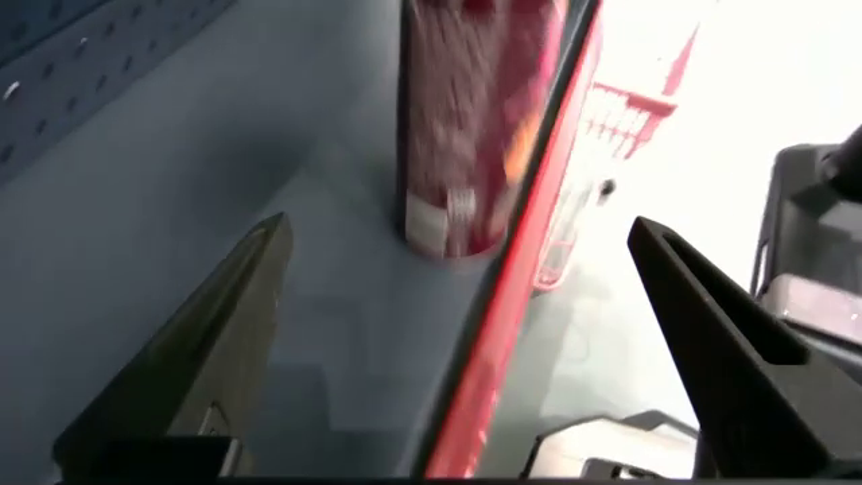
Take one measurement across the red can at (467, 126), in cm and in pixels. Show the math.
Actual size: about 5.6 cm
Opposite edges: (399, 123), (535, 130)
Size in pixels = sqrt((535 - 399)^2 + (130 - 123)^2) = 136 px
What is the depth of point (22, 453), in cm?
18.4
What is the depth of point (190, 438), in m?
0.064
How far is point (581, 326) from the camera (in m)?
1.217
